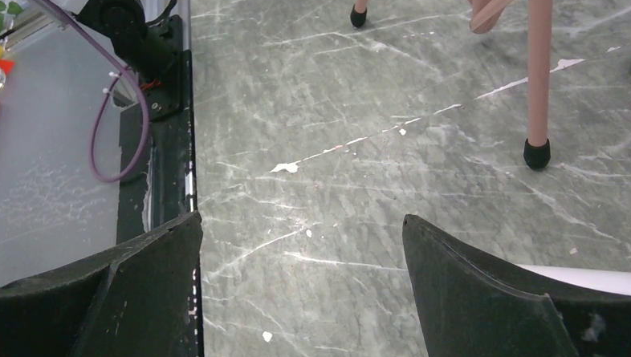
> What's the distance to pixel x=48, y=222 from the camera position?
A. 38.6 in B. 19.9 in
B
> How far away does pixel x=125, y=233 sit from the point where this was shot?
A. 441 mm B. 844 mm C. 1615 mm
A
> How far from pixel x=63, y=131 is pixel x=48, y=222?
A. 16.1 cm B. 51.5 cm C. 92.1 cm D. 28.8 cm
A
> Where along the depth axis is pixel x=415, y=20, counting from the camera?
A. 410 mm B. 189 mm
A
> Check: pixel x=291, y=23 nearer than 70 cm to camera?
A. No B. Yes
B
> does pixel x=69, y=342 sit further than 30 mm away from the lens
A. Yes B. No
A
